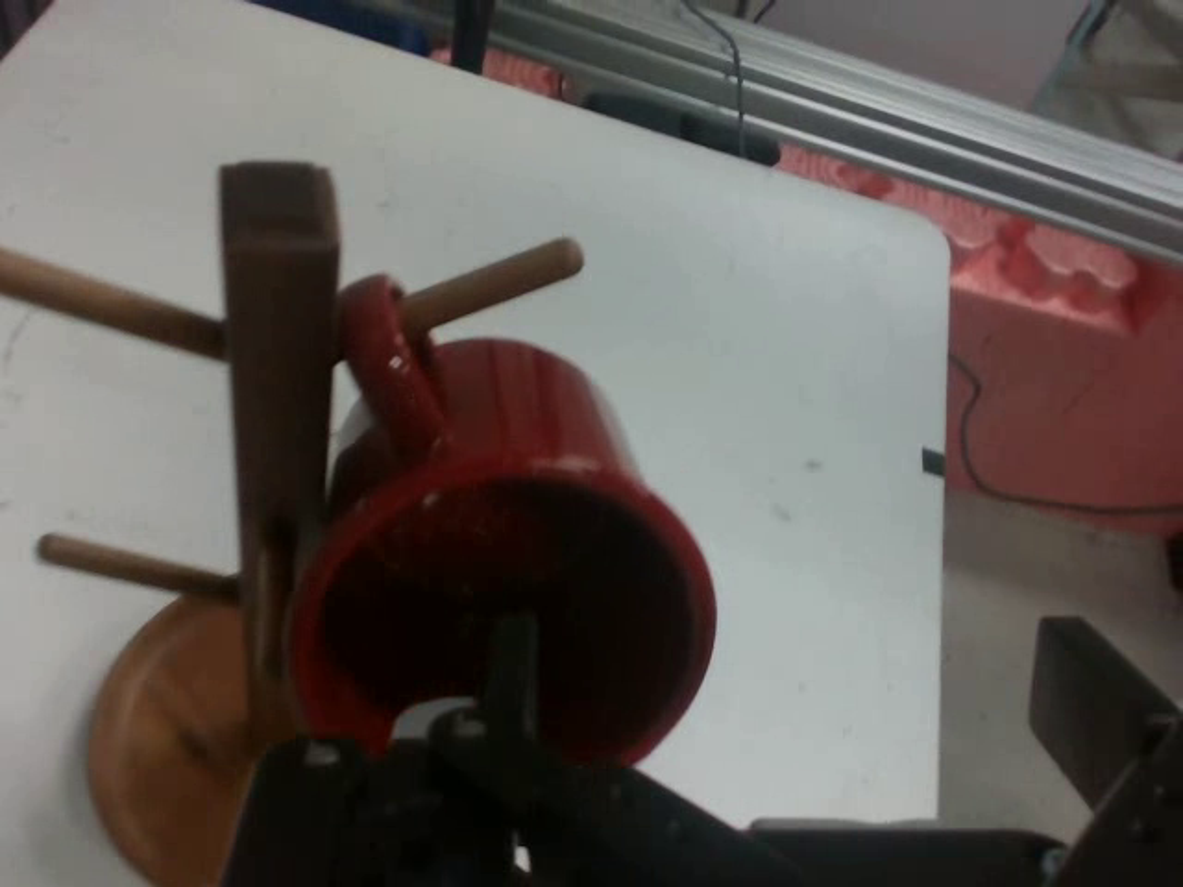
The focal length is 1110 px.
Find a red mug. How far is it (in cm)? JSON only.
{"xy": [490, 498], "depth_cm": 34.0}
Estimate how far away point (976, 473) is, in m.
1.33
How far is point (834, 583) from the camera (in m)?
0.58
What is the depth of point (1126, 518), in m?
1.39
